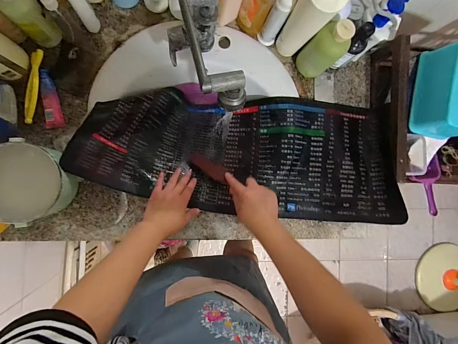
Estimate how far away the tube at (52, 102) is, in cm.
53.1
